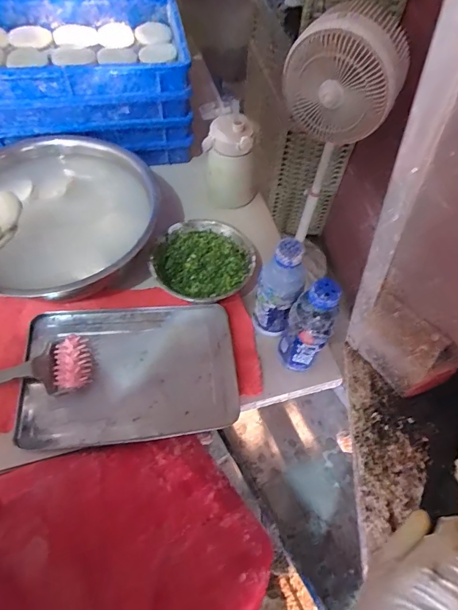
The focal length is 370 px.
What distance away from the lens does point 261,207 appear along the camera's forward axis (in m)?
0.849

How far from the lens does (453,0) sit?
0.642ft

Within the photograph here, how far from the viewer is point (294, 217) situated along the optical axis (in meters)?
1.597

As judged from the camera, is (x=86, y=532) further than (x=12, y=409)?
No

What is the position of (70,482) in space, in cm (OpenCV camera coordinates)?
(-21.9, 24.6, 51.1)

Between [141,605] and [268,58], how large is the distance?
1.564 m

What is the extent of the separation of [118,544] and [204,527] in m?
0.121

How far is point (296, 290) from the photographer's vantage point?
55.1cm

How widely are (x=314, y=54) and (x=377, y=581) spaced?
0.890 meters

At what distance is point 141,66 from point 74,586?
2.699 ft

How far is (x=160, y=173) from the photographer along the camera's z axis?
90.8cm

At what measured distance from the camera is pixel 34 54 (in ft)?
2.714

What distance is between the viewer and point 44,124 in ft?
2.517

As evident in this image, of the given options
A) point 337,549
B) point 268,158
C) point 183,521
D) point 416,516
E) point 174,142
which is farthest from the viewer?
point 268,158

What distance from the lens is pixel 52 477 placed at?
1.672 ft

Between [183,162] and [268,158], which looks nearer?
[183,162]

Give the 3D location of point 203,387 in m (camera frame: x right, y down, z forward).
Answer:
(-0.041, 0.137, 0.604)

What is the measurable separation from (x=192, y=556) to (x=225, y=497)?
96 mm

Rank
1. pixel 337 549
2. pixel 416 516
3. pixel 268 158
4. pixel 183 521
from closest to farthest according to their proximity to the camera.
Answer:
pixel 416 516
pixel 183 521
pixel 337 549
pixel 268 158

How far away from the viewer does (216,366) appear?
62.6 centimetres

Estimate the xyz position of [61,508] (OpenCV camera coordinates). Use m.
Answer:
(-0.220, 0.269, 0.485)
